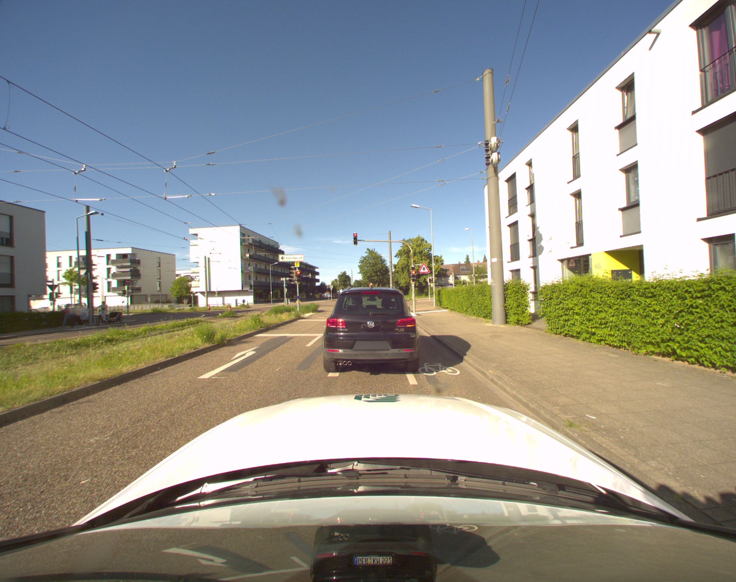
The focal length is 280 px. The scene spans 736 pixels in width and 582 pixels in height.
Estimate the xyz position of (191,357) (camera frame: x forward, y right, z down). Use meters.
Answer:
(6.65, -4.39, 1.63)

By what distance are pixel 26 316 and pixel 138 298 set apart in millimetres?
52422

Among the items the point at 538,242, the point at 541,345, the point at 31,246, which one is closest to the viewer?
the point at 541,345

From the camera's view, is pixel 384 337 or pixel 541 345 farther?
pixel 541 345

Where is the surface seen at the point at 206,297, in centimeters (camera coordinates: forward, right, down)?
(5633, -3419, 153)

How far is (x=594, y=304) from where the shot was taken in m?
6.54

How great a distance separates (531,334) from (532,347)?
6.40 feet

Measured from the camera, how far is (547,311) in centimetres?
829

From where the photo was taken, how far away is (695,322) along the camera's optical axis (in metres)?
4.49

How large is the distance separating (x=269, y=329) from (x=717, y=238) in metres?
14.5

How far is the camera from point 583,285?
6.82 meters

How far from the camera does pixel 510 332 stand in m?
8.68

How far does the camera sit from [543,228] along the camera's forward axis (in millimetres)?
13934

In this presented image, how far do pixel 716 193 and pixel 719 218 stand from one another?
73 centimetres

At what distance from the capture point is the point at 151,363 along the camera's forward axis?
570cm

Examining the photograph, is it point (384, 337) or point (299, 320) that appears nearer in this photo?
point (384, 337)

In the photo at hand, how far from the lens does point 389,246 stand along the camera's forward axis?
51.9 meters

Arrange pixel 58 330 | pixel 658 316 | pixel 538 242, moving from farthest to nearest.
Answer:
pixel 58 330 → pixel 538 242 → pixel 658 316

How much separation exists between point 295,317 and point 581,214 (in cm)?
1499

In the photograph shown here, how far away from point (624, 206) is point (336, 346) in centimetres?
1094

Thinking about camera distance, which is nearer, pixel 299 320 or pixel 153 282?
pixel 299 320

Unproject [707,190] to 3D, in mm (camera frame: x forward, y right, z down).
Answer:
(7302, 8855, -2573)

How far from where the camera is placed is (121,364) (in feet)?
19.4
